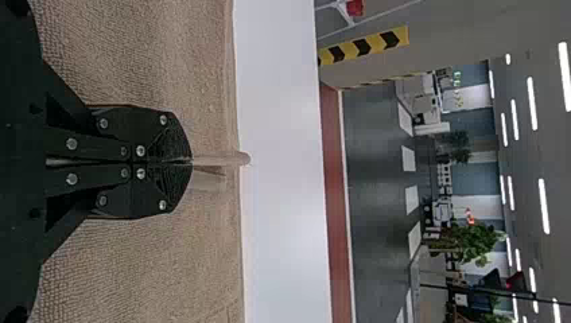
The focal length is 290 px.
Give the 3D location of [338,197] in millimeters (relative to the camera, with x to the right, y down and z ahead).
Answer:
(494, 374, 2966)

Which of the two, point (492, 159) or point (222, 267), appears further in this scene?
point (492, 159)

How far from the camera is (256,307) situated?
1.090 feet

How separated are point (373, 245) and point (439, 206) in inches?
230.73

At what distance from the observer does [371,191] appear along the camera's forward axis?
400.9 cm

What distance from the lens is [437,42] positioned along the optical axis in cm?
198.1

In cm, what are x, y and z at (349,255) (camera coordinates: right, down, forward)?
(62.9, 100.2, 308.3)

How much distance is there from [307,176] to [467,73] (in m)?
14.18

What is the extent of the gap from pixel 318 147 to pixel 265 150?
15.6 centimetres

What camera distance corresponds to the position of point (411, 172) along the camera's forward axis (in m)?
7.23

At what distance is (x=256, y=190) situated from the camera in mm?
348

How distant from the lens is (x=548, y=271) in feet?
23.05

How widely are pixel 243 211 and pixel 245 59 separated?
0.592 ft

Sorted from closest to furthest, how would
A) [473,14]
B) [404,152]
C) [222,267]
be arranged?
[222,267]
[473,14]
[404,152]

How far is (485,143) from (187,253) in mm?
15347

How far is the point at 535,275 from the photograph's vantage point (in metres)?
8.30

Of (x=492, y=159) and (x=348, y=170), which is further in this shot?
(x=492, y=159)

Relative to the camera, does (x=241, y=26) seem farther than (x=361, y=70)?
No

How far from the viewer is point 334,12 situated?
207.1 cm

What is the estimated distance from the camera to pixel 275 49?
0.41 meters

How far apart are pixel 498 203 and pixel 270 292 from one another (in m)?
16.12

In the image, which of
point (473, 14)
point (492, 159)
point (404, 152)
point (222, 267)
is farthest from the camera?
point (492, 159)

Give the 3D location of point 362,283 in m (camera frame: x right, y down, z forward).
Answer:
(0.845, 1.426, 3.371)
